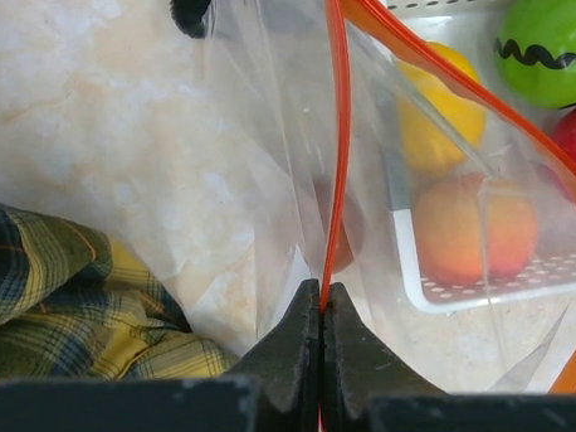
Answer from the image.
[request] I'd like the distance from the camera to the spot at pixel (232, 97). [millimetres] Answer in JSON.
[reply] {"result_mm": 361}
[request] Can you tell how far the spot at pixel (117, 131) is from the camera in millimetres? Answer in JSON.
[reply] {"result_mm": 360}
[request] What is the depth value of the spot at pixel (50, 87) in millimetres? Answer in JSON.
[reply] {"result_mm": 357}
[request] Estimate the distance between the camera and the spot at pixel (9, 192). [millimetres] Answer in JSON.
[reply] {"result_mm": 359}
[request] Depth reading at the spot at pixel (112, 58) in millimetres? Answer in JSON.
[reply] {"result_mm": 358}
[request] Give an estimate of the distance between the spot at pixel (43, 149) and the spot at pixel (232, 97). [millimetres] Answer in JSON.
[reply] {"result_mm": 138}
